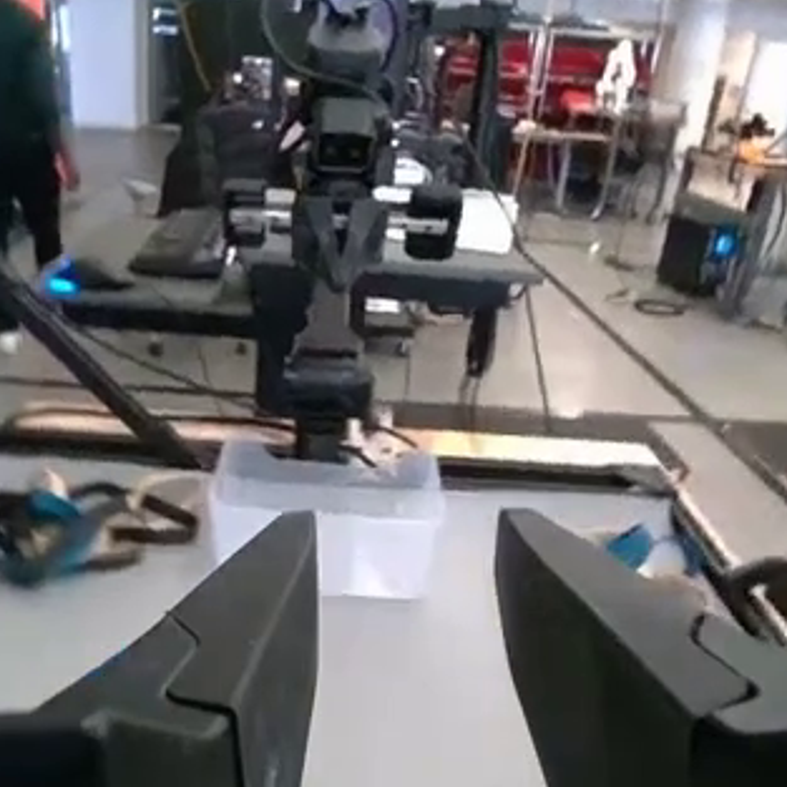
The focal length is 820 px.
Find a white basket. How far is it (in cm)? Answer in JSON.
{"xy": [368, 526], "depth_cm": 66.4}
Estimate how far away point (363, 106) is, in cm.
62.0
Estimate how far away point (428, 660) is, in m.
0.626
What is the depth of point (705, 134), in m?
4.820
